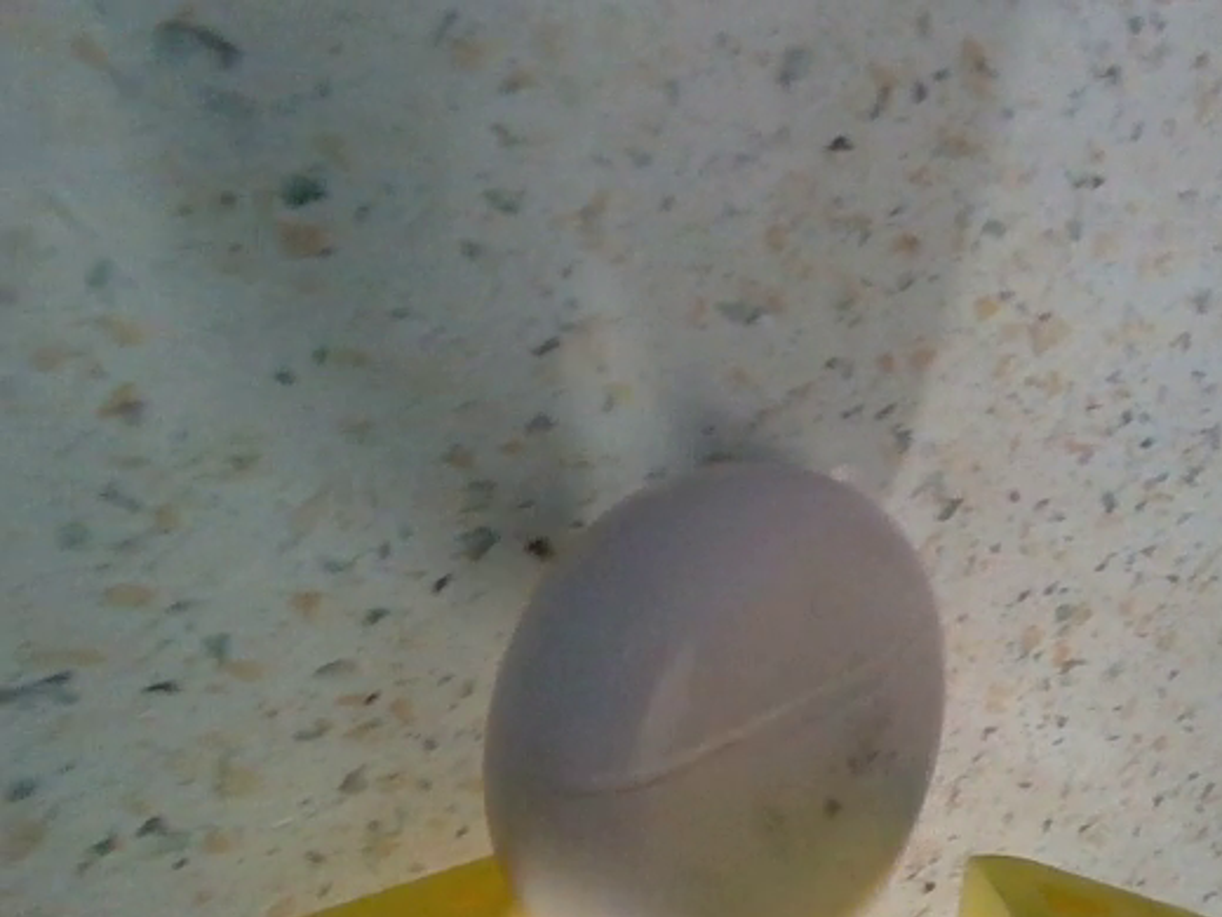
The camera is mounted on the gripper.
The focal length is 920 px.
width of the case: 43 mm
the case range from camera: 66 mm
